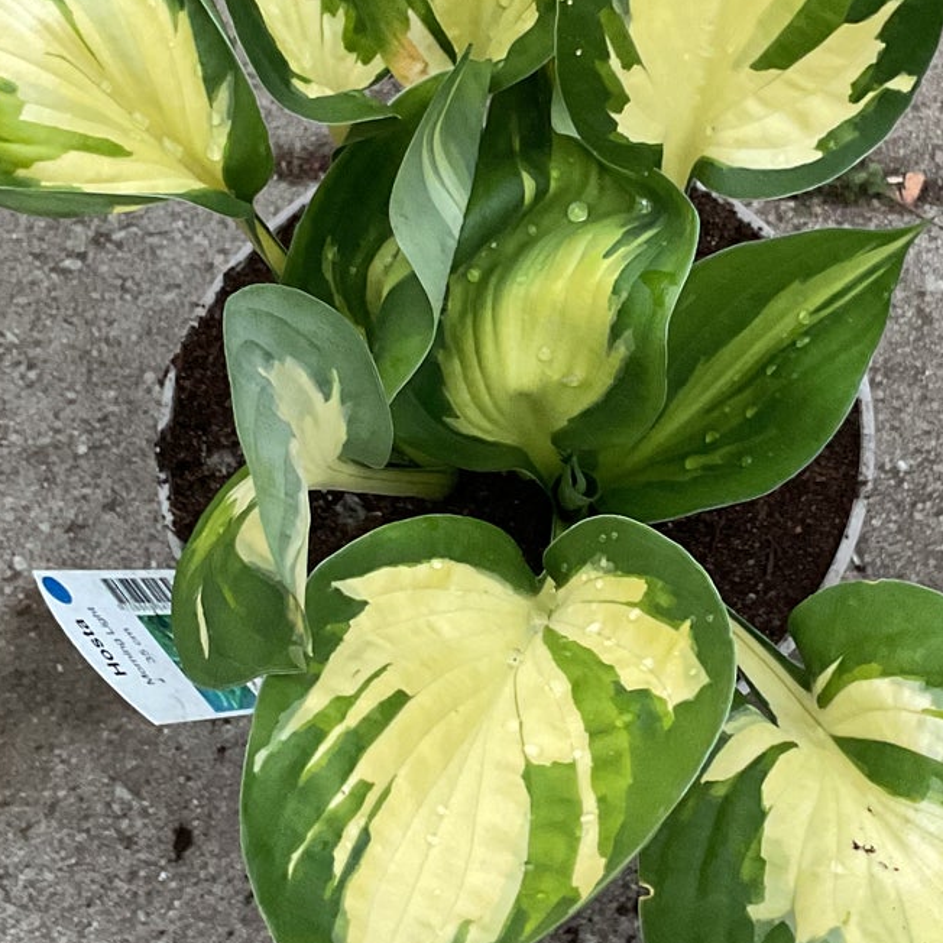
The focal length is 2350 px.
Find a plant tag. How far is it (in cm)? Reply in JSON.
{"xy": [133, 638], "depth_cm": 51.2}
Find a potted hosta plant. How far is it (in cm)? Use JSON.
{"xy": [551, 265], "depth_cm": 46.8}
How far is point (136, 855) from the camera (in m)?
0.66
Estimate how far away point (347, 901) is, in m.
0.43
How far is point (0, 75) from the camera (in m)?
0.48
